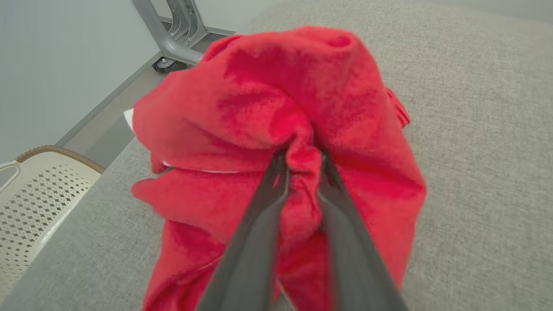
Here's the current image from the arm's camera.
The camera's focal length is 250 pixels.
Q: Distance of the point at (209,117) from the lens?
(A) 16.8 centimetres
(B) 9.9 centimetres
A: (B) 9.9 centimetres
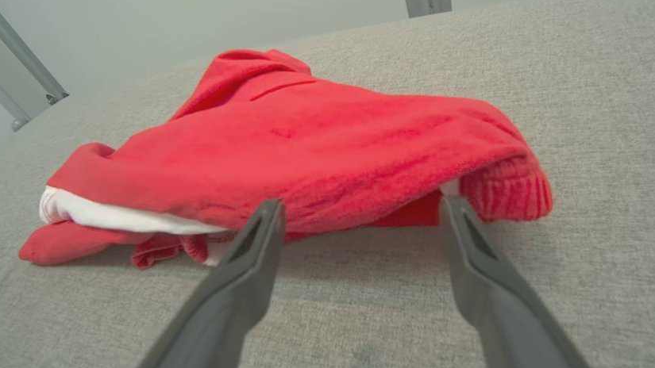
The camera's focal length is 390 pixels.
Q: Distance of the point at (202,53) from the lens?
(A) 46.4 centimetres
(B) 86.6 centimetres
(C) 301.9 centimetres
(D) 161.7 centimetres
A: (B) 86.6 centimetres
